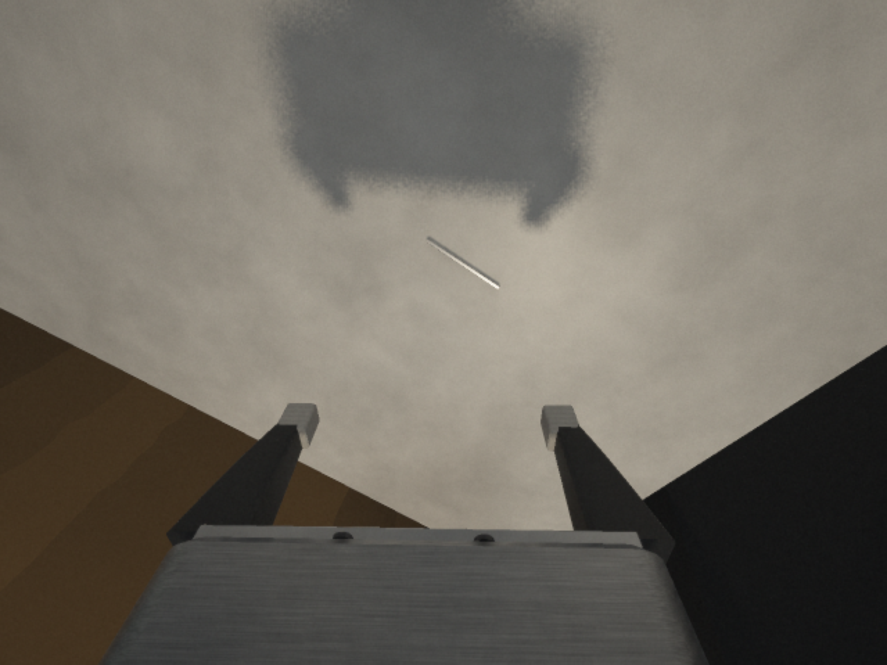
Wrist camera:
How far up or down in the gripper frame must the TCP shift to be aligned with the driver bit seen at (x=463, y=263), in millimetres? 18 mm up
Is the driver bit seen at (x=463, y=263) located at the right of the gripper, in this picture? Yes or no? Yes
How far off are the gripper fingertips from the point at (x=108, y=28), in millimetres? 256 mm
